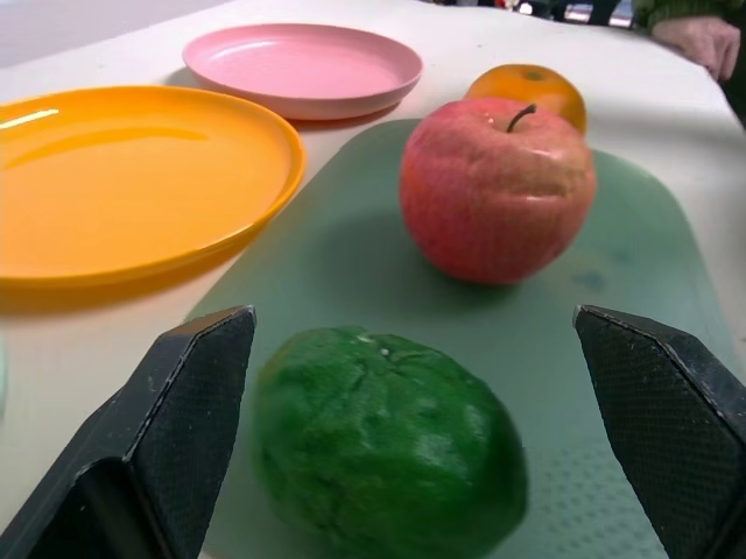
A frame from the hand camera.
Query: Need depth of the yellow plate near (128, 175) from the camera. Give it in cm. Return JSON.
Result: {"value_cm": 26.8}
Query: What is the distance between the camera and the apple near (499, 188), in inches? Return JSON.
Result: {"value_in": 6.5}
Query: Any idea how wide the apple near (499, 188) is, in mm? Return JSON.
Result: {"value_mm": 74}
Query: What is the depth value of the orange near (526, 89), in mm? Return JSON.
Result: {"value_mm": 256}
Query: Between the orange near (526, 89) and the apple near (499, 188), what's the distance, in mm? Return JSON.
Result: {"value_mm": 125}
